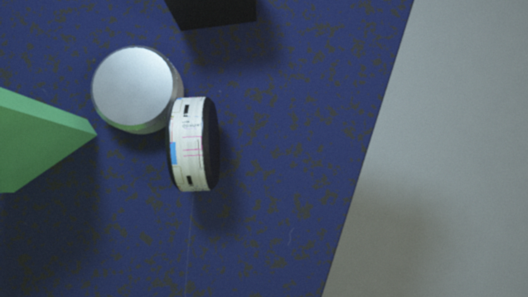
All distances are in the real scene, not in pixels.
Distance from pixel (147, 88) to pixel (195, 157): 4 inches
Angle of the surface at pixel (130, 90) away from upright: 90 deg
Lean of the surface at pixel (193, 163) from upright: 61 deg
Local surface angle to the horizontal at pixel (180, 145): 8 deg
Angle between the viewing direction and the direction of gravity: 6 deg
